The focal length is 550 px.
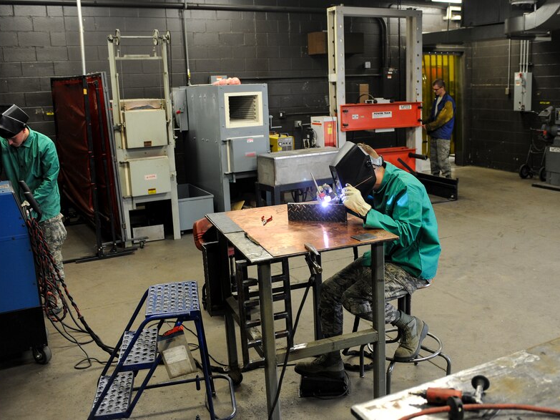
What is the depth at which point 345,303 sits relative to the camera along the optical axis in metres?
2.89

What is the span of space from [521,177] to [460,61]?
2657 millimetres

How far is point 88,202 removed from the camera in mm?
6488

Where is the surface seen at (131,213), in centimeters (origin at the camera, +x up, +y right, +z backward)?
(-5, -196, -725)

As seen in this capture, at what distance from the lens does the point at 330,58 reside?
7106 millimetres

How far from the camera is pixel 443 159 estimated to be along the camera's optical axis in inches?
328

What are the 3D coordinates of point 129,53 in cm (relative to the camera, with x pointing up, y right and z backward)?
(210, -203, -737)

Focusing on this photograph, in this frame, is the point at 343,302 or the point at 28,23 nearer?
the point at 343,302

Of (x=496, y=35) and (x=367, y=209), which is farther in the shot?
(x=496, y=35)

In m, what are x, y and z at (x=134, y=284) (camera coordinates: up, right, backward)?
(-0.66, -1.29, -4.87)

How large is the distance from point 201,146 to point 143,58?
56.9 inches

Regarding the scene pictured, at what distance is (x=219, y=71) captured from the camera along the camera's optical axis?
7986 mm

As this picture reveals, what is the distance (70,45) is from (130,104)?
1852 millimetres

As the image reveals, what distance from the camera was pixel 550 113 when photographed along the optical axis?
311 inches

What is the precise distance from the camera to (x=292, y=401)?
9.81ft

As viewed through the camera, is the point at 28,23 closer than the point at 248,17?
Yes

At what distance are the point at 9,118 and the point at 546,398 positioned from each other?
382cm

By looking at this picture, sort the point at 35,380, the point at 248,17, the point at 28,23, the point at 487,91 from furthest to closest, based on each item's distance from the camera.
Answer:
the point at 487,91
the point at 248,17
the point at 28,23
the point at 35,380

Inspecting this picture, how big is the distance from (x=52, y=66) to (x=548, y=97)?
288 inches

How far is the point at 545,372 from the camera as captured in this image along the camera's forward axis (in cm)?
169

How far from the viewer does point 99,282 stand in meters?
4.95

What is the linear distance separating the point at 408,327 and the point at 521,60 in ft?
24.6

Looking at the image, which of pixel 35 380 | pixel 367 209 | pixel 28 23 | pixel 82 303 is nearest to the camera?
pixel 367 209
